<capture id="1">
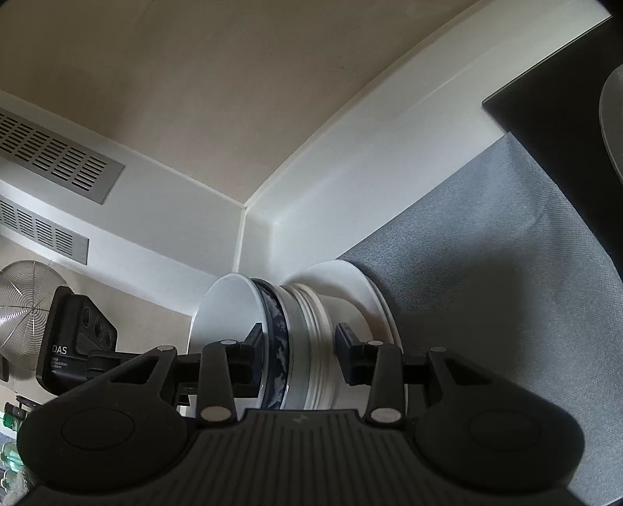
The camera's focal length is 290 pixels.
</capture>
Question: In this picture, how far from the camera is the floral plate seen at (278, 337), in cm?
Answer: 12.8 cm or so.

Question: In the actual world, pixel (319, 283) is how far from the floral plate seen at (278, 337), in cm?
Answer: 13.3 cm or so.

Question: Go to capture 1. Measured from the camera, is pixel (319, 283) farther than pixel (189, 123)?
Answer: no

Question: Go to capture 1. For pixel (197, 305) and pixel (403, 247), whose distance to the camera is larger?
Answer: Pixel (197, 305), I'd say.

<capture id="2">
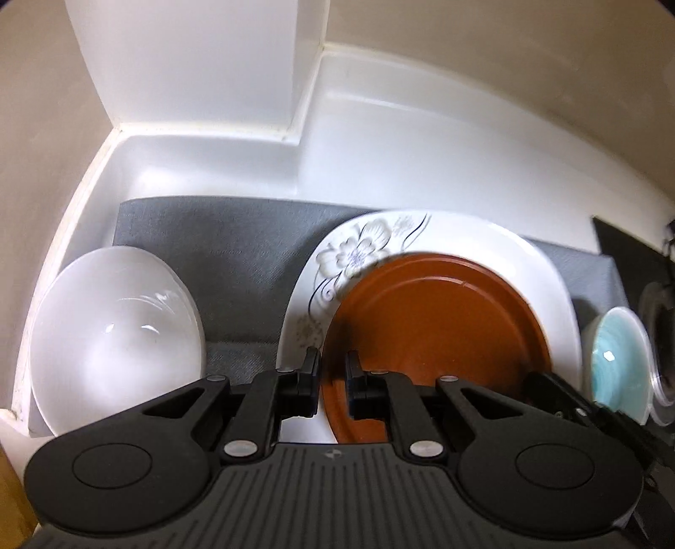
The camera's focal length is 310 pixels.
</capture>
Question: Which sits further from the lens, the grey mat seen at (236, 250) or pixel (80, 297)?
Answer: The grey mat seen at (236, 250) sits farther back.

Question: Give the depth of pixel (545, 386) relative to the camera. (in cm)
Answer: Pixel (545, 386) sits about 14.5 cm away.

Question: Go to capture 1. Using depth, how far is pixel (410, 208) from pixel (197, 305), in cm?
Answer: Estimated: 34.8 cm.

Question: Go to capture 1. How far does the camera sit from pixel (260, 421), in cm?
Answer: Close to 5.5 cm.

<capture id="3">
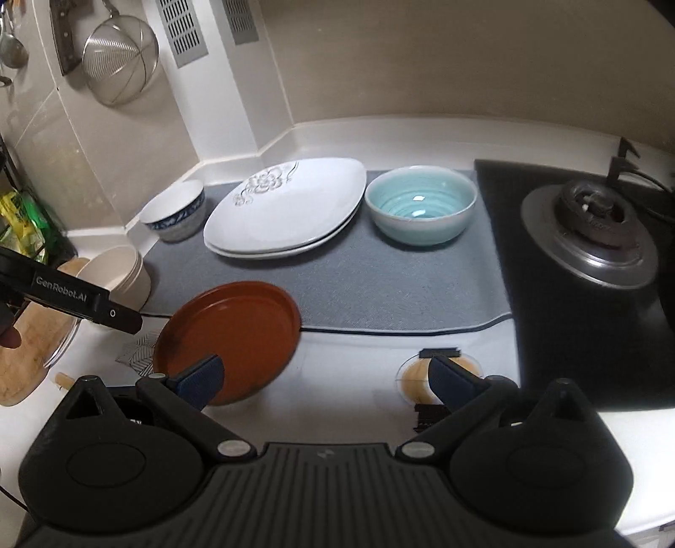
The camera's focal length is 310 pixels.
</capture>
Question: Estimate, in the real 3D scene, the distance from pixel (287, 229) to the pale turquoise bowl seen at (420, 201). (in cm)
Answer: About 16.4 cm.

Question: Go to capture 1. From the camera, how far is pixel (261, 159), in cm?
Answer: The camera is 39.0 cm from pixel (261, 159).

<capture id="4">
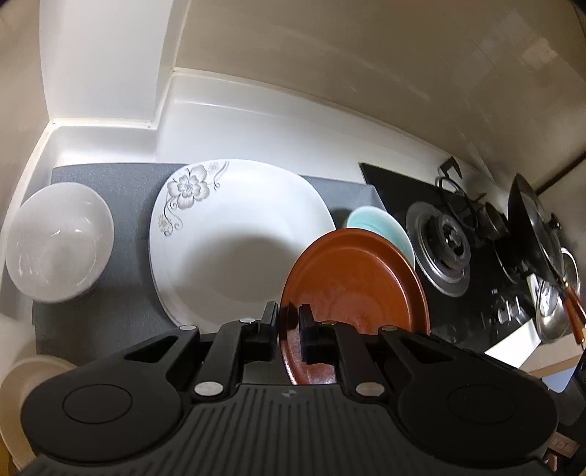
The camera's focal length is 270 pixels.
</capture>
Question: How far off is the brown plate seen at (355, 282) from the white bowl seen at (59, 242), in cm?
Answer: My estimate is 29.3 cm.

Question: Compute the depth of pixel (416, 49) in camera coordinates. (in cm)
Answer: It's 35.2 cm away.

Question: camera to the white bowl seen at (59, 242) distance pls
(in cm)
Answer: The white bowl seen at (59, 242) sits about 21.3 cm away.

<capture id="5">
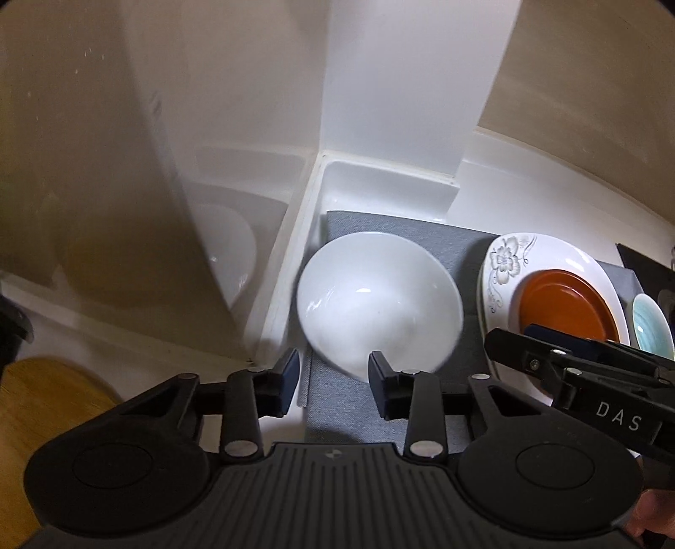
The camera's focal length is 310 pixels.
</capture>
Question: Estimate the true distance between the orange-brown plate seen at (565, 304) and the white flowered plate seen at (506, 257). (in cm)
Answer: 9.2 cm

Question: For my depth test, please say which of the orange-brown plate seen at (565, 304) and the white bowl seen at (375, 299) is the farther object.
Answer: The orange-brown plate is more distant.

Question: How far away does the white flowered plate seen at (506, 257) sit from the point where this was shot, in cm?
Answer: Maybe 28.3 cm.

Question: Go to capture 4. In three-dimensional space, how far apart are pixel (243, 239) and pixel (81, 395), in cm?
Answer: 26.3 cm or so.

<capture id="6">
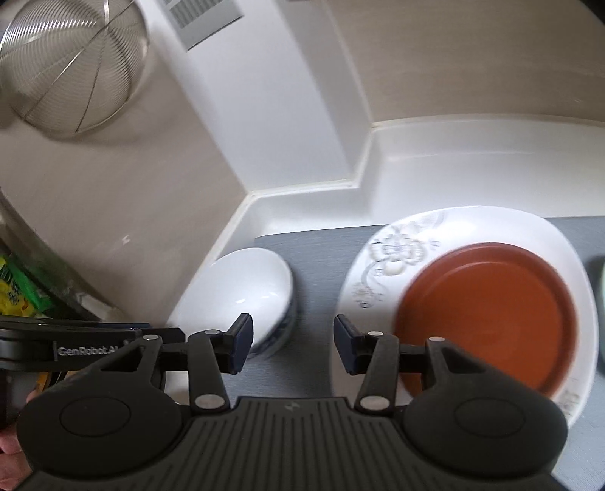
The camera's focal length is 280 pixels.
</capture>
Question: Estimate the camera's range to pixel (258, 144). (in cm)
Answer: Depth: 30.0 cm.

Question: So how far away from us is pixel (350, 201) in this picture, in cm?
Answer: 31.1 cm or so.

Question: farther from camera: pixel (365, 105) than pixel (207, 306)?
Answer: yes

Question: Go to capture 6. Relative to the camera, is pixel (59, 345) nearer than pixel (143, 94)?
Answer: yes

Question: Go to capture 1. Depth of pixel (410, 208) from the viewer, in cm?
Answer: Pixel (410, 208) sits about 24.3 cm away.

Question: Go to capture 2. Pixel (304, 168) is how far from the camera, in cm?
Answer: About 25.0 cm.

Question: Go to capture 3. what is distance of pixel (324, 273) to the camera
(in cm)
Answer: Depth: 32.9 cm.

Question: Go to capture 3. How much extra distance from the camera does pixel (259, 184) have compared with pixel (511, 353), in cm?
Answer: It's 25.4 cm deeper.

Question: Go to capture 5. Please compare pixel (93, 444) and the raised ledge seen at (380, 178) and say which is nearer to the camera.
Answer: It looks like pixel (93, 444) is nearer.

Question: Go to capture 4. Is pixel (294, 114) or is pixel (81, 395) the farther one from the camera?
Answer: It would be pixel (294, 114).

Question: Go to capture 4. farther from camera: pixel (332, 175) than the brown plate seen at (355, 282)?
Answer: yes

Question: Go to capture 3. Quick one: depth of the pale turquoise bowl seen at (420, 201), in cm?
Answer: The camera is 35.8 cm from the pale turquoise bowl seen at (420, 201).

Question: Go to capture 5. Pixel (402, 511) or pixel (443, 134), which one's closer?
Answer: Going with pixel (402, 511).

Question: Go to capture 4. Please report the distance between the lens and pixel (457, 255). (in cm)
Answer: Estimated at 46.3 cm.

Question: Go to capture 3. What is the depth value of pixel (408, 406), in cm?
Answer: Pixel (408, 406) sits about 20.9 cm away.

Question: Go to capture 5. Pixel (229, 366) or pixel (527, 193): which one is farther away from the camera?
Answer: It's pixel (527, 193).

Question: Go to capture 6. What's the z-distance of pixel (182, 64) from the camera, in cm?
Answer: It's 23.4 cm away.

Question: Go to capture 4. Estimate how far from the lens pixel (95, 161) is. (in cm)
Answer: Roughly 26.7 cm.

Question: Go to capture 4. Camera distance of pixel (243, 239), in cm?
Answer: The camera is 30.5 cm from pixel (243, 239).

